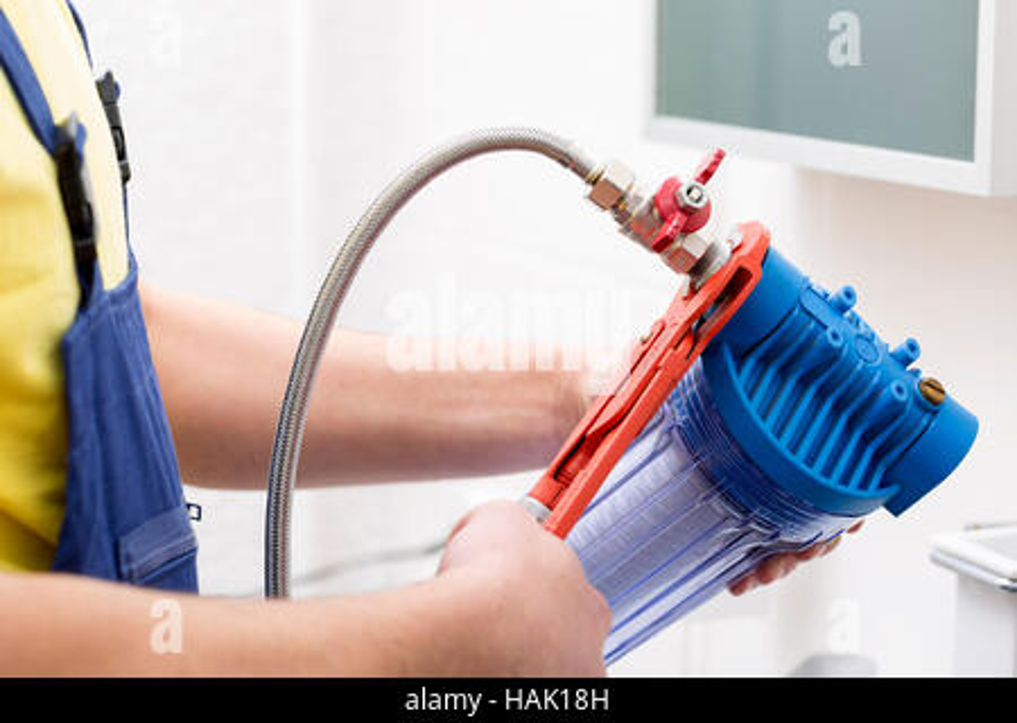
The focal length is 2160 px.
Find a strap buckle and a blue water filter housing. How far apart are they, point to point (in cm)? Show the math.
Strap buckle: at (75, 188), depth ≈ 126.0 cm
Blue water filter housing: at (767, 453), depth ≈ 130.3 cm
Offset in the image plane ≈ 43.7 cm
Depth offset = 130.3 - 126.0 = 4.3 cm
Total distance = √(offset in the image plane² + depth offset²) = √(43.7² + 4.3²) = 43.9 cm
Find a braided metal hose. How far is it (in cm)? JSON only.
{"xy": [337, 297], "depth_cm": 127.5}
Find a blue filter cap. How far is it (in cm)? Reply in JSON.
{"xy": [830, 401], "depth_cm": 131.0}
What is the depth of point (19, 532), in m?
1.270
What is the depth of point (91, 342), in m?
1.270
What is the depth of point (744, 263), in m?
1.292
